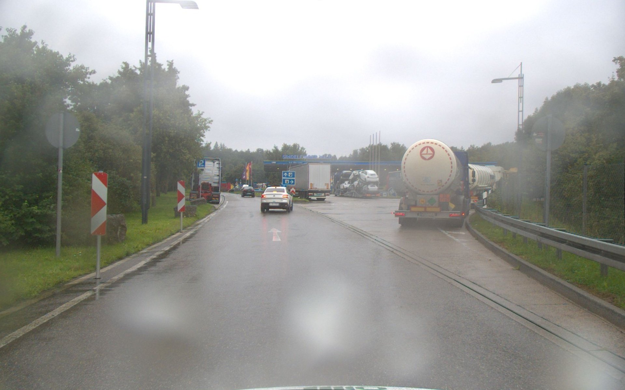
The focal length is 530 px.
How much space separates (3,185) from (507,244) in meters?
11.6

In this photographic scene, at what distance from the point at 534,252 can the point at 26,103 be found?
11018 millimetres

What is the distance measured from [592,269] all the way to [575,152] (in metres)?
41.2

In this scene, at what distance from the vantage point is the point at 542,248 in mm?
10840

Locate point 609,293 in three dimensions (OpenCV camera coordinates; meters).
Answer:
(3.86, 1.28, 6.94)

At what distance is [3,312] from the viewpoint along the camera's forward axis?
6.42 metres

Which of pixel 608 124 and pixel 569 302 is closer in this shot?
pixel 569 302

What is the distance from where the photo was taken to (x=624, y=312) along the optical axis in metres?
5.99

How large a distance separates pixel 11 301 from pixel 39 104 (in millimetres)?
5688

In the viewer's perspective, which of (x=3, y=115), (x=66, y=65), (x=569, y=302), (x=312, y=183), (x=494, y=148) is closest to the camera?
(x=569, y=302)

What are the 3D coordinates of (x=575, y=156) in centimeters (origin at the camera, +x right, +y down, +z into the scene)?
(2220, -294, 4522)

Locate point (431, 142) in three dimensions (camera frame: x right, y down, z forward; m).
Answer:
(4.31, -1.80, 19.91)

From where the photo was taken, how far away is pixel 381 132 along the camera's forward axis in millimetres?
20068

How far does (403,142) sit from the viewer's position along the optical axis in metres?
20.0

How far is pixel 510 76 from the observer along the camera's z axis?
34327 mm

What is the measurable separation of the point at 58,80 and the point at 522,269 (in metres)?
11.7

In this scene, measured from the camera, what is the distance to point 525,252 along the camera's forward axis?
10.9 meters

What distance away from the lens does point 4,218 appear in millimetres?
10655

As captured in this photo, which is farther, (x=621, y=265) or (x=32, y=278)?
(x=32, y=278)

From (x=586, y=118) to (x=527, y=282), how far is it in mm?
13500

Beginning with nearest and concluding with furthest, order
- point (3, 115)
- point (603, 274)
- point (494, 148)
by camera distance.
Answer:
point (603, 274) → point (3, 115) → point (494, 148)

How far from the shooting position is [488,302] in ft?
23.0

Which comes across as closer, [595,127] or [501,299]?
[501,299]
